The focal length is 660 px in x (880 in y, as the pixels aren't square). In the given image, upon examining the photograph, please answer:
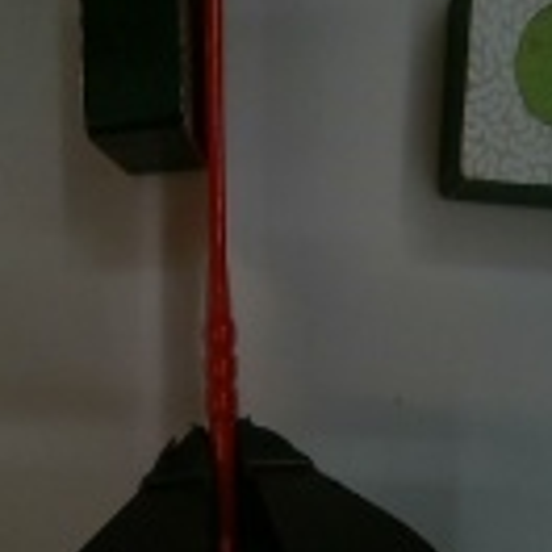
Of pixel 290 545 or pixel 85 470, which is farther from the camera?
pixel 85 470

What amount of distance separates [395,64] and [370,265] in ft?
0.11

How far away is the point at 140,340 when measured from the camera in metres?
0.15

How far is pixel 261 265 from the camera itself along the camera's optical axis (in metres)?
0.15

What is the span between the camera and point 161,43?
4.63 inches

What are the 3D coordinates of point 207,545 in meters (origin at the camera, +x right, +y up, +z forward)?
(-0.010, -0.028, 0.089)

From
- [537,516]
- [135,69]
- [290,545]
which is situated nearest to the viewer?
[290,545]

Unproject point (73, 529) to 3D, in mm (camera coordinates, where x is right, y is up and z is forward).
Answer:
(-49, -46, 151)

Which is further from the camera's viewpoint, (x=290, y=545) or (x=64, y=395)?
(x=64, y=395)

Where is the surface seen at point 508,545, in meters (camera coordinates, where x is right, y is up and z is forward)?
(0.050, -0.044, 0.146)

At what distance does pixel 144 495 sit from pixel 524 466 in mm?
89

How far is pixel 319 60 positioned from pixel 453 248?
43mm

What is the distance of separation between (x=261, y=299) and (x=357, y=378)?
0.083 feet

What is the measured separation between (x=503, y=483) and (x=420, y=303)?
0.114ft

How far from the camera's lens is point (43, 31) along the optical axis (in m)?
0.16

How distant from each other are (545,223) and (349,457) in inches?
2.23

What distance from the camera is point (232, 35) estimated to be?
0.15 metres

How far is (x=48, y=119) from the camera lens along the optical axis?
155 mm

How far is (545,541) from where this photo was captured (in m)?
0.15

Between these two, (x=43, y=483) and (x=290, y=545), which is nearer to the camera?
(x=290, y=545)

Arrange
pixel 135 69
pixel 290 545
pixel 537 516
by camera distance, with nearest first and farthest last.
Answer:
pixel 290 545
pixel 135 69
pixel 537 516

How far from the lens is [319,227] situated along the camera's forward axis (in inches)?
5.90

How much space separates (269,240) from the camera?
0.15 meters
